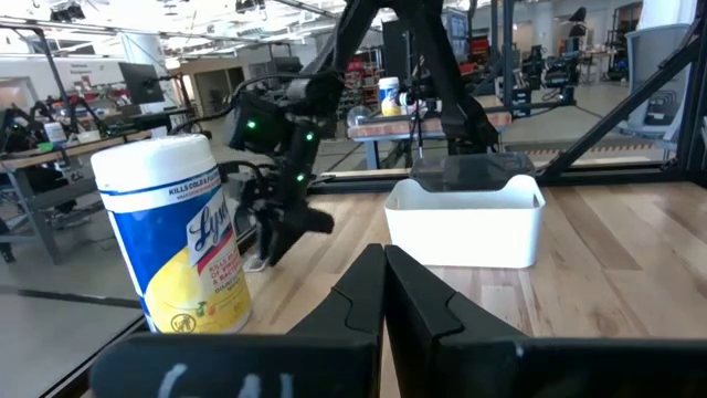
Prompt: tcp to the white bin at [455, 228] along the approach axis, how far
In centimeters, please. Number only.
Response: 29.7

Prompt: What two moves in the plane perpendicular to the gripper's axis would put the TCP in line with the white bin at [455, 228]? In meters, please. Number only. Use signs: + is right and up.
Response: 0.108, -0.120

